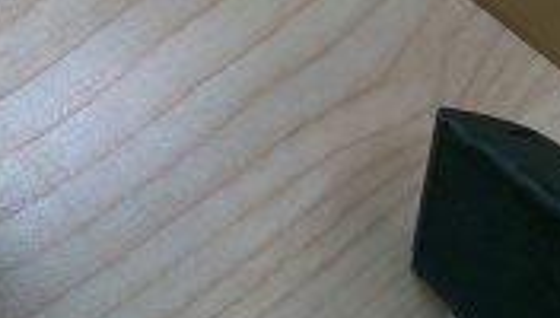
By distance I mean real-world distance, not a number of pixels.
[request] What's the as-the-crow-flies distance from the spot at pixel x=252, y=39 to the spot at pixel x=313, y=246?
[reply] Roughly 1.5 in
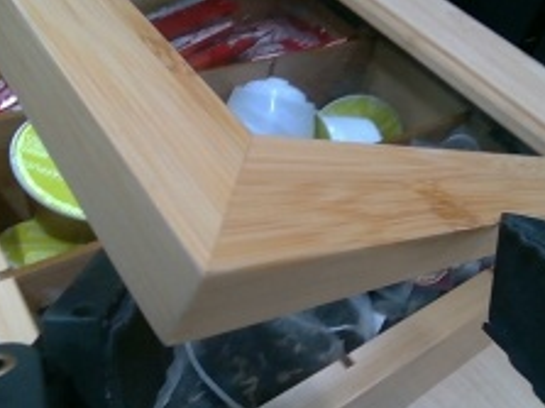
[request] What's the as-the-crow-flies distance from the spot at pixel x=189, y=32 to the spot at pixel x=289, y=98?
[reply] Roughly 2.7 in
